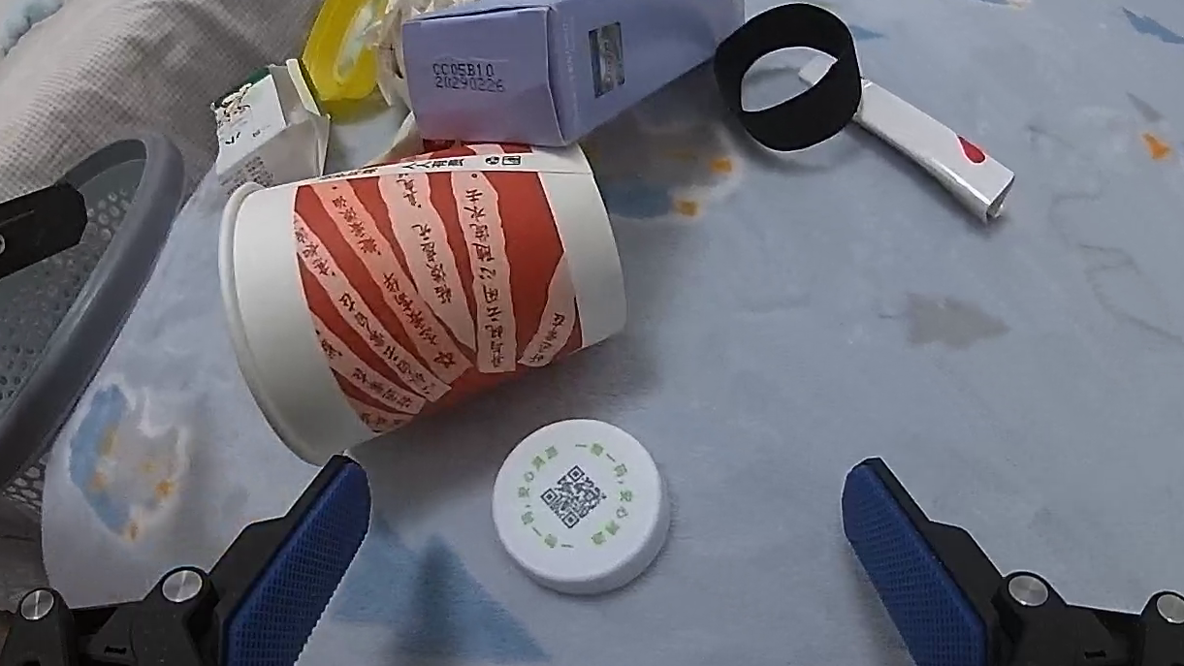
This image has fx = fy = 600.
When shrinking the frame from the left edge only, which survives the crop longest, the white round lid or the red-and-white paper cup?
the white round lid
Tapping the white round lid on its right side as the camera sees it: will that move the white round lid away from the red-and-white paper cup?
no
Which is safer from a crop that removes the top part of the photo, the white round lid or the red-and-white paper cup?
the white round lid
Is the horizontal gap from the white carton @ (271,130) to the left edge bigger than half the image width?
no
